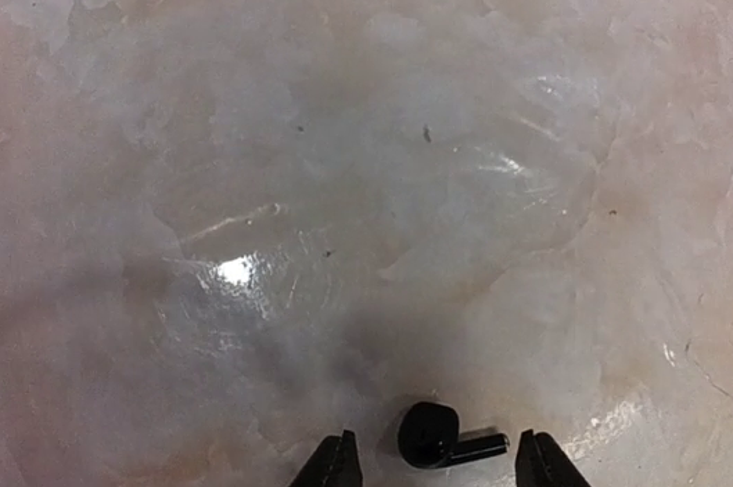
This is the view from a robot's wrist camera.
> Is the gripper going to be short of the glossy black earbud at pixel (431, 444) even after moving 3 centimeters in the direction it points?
No.
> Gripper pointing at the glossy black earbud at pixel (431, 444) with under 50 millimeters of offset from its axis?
Yes.
